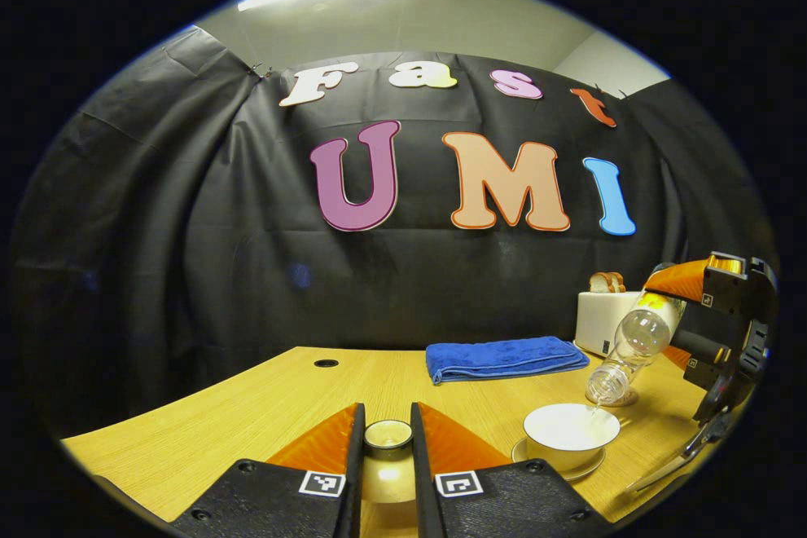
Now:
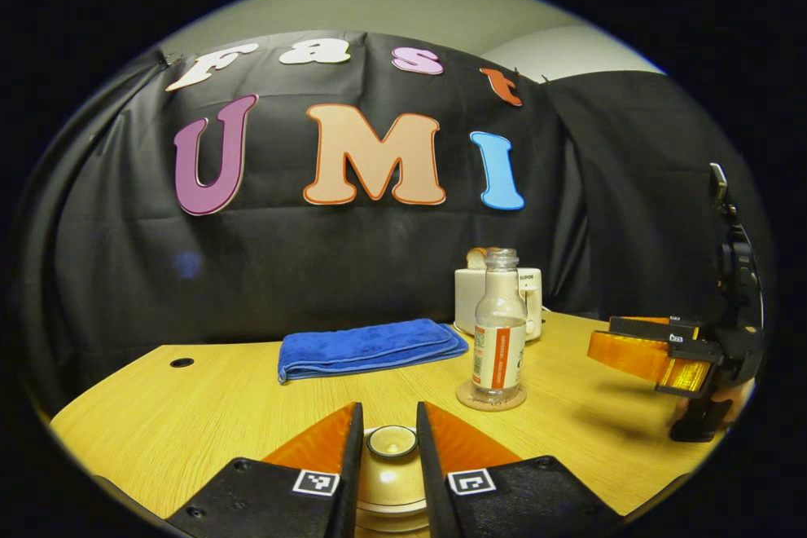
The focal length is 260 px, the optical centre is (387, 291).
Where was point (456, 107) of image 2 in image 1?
[565, 133]
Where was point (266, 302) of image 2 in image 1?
[411, 314]
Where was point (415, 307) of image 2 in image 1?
[540, 326]
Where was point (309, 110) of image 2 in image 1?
[444, 137]
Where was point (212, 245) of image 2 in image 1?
[360, 259]
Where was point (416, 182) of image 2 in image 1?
[545, 209]
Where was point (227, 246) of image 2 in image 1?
[376, 261]
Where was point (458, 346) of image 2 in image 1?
[581, 359]
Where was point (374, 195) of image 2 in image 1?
[511, 221]
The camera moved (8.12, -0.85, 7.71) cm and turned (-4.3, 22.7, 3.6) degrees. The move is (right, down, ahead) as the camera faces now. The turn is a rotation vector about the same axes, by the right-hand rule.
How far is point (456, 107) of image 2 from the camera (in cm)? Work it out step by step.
Same point in image 1: (565, 133)
Lens distortion: too large to triangulate
Depth by eye ≈ 56.8 cm
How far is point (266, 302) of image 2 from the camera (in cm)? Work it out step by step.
Same point in image 1: (411, 314)
Lens distortion: too large to triangulate
Depth by eye ≈ 54.7 cm
